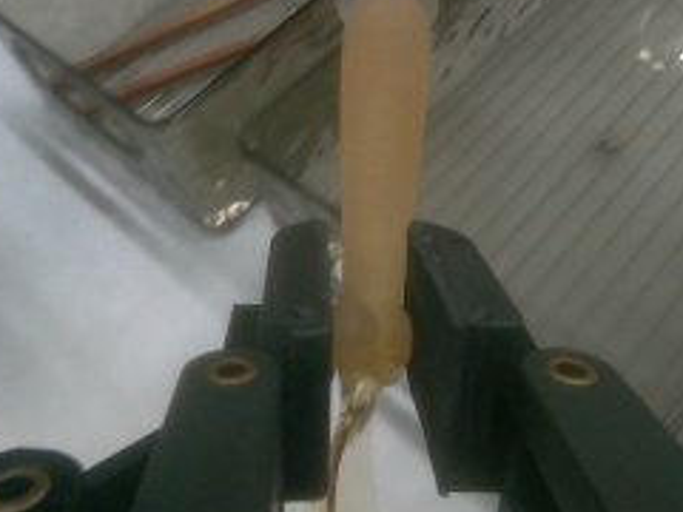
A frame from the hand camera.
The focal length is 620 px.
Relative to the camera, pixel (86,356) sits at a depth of 9.9 inches.
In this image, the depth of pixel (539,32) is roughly 12.2 inches.
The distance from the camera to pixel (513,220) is 10.2 inches.
